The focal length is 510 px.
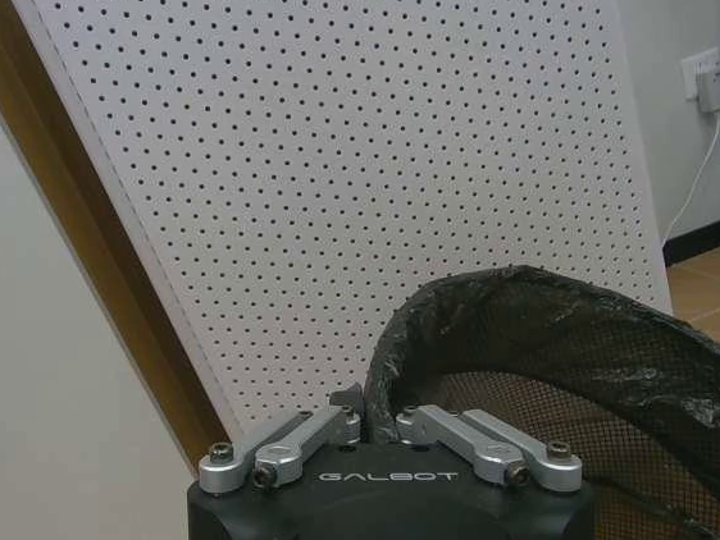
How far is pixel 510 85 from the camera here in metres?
0.528

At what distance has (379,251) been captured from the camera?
54.6 cm

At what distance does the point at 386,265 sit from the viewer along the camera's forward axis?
551 mm

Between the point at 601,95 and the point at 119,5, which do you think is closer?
the point at 119,5

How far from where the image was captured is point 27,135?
0.516 meters

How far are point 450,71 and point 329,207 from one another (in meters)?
0.182

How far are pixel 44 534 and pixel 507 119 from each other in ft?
2.392

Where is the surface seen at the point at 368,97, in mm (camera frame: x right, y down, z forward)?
(8, -170, 505)

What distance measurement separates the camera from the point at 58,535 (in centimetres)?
60.0

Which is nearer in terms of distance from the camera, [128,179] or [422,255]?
[128,179]

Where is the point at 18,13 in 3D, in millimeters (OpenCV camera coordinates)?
(-305, -229, 446)

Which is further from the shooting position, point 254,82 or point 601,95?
point 601,95

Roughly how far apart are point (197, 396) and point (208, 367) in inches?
3.12

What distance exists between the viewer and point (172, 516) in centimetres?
61.4

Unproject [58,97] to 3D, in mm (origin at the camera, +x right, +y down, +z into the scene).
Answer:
(-288, -164, 475)

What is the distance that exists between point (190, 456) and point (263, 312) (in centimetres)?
21.6

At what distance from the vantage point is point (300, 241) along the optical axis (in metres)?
0.528

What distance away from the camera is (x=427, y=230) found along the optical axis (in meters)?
0.550

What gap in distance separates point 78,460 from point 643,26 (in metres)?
1.275

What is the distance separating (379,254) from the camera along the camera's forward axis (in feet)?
1.795

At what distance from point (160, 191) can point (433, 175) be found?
0.277 metres
